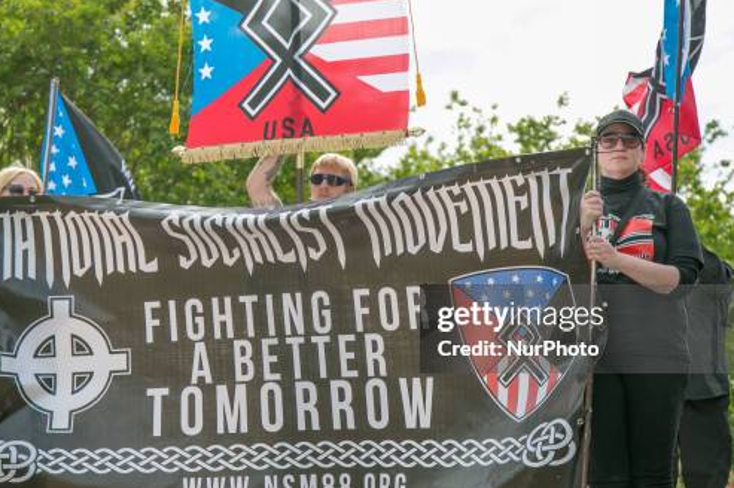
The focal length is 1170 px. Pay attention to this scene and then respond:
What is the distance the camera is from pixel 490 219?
475cm

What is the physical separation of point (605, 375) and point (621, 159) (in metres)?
0.91

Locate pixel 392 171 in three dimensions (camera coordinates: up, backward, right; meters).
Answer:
(1.73, -27.92, 0.60)

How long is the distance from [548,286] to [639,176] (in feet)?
2.33

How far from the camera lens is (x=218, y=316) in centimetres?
488

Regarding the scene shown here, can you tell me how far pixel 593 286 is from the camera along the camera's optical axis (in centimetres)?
459

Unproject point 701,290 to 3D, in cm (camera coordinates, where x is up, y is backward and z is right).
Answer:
(-21, -525, 149)

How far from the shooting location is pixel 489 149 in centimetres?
2827

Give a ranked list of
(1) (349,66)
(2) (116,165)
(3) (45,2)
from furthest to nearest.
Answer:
(3) (45,2), (2) (116,165), (1) (349,66)

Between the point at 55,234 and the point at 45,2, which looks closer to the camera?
the point at 55,234

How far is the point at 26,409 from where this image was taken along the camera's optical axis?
16.1 feet

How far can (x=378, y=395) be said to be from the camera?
4.73m

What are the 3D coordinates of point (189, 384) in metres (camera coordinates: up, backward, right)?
(-0.58, -4.84, -0.74)

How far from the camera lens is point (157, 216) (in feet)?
16.5

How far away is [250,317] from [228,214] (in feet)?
1.53

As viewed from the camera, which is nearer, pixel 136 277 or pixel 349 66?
pixel 136 277

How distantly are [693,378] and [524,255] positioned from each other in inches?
71.8

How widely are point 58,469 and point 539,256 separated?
2172 mm

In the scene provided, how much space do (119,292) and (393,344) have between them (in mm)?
1204

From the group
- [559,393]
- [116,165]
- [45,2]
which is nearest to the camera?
[559,393]

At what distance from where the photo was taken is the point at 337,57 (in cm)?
745

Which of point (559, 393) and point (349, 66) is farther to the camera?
point (349, 66)

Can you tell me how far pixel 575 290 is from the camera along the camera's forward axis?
4.66m
